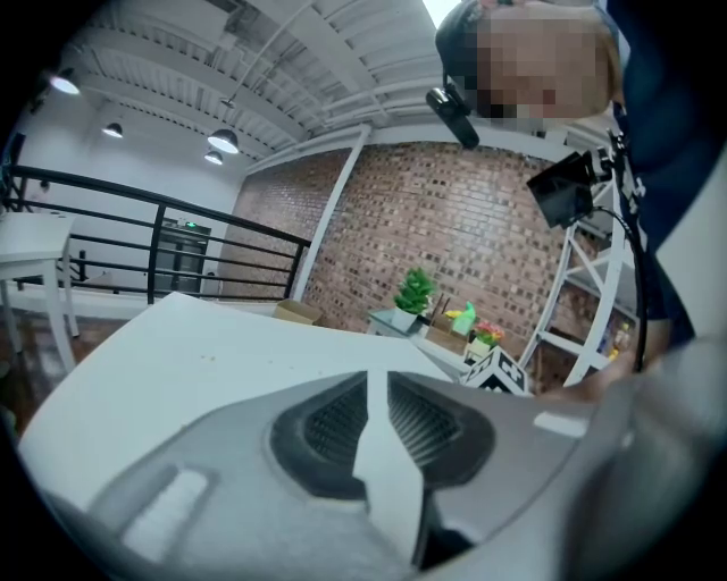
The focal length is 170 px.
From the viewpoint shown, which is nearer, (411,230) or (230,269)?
(411,230)

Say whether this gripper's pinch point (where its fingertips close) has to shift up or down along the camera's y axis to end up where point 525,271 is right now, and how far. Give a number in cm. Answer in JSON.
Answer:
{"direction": "up", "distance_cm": 14.3}

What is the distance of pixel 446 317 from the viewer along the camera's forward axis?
0.908m

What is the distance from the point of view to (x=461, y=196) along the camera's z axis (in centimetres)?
115.1

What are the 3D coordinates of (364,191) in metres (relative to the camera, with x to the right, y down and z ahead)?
(-0.049, -0.977, 1.640)

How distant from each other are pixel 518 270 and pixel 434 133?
145.9 cm

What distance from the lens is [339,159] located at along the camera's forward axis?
1.893 metres

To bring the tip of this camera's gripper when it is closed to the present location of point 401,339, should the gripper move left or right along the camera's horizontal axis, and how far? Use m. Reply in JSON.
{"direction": "right", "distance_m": 0.119}

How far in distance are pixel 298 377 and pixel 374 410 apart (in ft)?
0.490

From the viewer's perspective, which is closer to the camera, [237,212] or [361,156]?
[361,156]

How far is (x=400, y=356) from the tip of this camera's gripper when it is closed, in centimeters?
43.5

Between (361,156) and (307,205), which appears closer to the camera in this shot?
(361,156)

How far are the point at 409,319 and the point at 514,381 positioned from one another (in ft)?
1.809

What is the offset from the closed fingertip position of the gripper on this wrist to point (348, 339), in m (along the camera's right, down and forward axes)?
(-0.069, 0.109, 0.382)

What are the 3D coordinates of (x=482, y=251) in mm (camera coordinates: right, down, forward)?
(796, -239, 1063)

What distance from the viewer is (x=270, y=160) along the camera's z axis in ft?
9.730

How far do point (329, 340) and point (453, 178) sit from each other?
1495mm

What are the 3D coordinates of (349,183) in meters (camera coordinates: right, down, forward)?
(-0.220, -1.155, 1.757)

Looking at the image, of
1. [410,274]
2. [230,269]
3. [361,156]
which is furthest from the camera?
[230,269]

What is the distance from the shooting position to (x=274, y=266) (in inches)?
95.10

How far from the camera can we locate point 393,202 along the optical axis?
1454mm

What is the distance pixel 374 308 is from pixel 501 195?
4.466 feet

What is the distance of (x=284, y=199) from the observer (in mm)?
2465

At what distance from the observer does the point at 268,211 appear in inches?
107.27

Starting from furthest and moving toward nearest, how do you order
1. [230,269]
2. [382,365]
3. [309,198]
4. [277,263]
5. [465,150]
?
[230,269]
[277,263]
[309,198]
[465,150]
[382,365]

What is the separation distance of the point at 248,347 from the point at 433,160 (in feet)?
5.849

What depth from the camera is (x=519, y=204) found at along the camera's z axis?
922 mm
